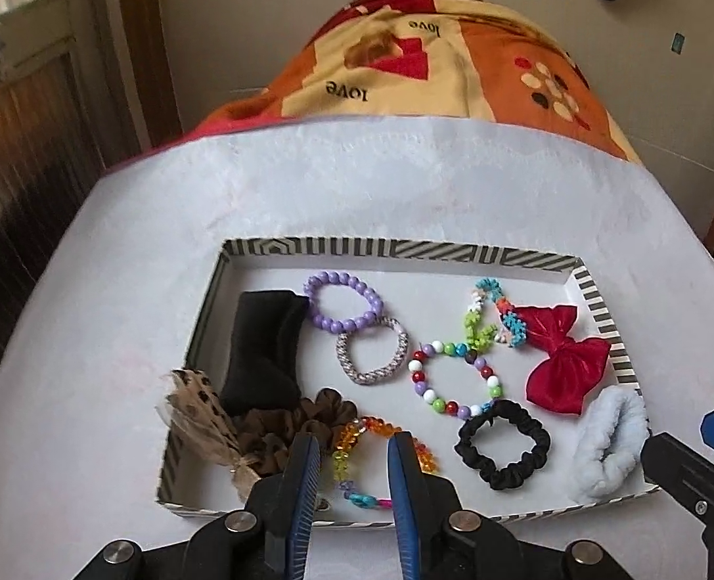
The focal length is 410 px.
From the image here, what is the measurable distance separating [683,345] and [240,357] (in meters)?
0.426

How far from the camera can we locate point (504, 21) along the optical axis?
549mm

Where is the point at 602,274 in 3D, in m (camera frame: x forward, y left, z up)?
(0.381, -0.265, 0.024)

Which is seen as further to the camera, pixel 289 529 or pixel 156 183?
pixel 156 183

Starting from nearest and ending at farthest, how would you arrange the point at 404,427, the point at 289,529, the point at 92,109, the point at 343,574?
the point at 289,529
the point at 343,574
the point at 404,427
the point at 92,109

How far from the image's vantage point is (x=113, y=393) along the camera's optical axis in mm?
265

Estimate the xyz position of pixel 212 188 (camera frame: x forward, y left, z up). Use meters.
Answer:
(0.409, 0.155, 0.112)

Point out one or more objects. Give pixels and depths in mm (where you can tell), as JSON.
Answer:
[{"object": "rainbow crystal bracelet", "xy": [356, 434]}, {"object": "brown scrunchie", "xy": [289, 425]}, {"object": "purple bracelet", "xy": [343, 300]}, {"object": "patterned blanket", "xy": [441, 65], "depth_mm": 482}, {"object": "multicoloured bead bracelet", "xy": [456, 376]}, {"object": "striped-rim tray", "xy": [395, 248], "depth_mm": 343}]

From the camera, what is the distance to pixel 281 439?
233mm

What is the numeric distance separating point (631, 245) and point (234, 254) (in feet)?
1.464

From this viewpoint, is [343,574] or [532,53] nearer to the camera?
[343,574]

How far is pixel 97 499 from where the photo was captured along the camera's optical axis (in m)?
0.207

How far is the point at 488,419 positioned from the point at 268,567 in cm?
21.7

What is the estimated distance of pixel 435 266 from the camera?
0.355m

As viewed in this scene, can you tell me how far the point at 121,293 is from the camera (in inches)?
13.07

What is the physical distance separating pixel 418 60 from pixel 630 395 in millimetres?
472

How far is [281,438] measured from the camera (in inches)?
9.18

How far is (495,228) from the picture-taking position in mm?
400
